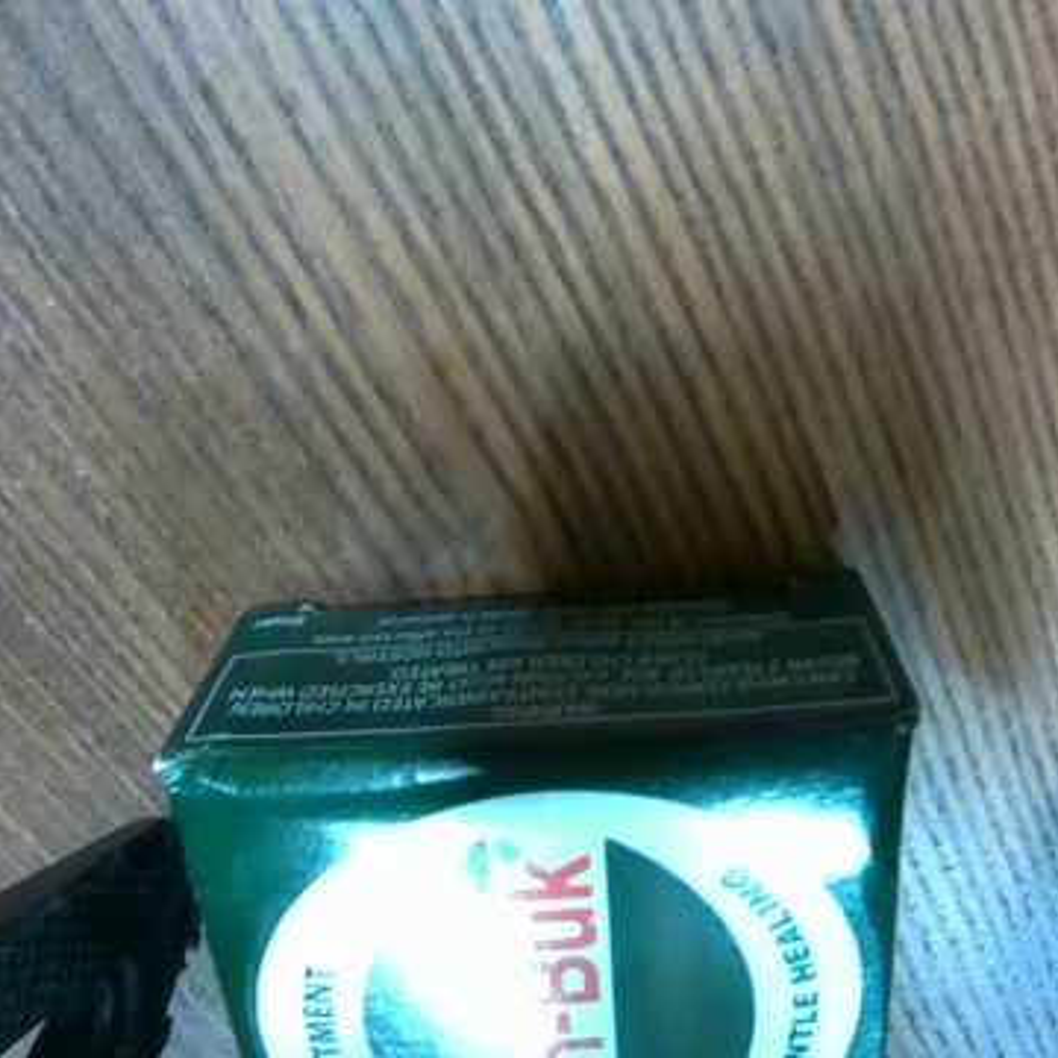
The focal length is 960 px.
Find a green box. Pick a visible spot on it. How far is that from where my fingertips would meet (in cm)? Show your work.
Where the fingertips would meet: at (648, 869), depth ≈ 9.5 cm
Green box: at (542, 803), depth ≈ 7.8 cm
Forward = object depth - fingertip depth = 7.8 - 9.5 = -1.7 cm
Right of the fingertips ≈ -0.9 cm
Down from the fingertips ≈ -1.1 cm
Straight-line distance = sqrt(forward^2 + right^2 + down^2) = sqrt((-1.7)^2 + (-0.9)^2 + (-1.1)^2) = 2.2 cm
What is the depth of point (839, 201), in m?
0.089
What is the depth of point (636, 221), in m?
0.088
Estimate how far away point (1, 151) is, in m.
0.082
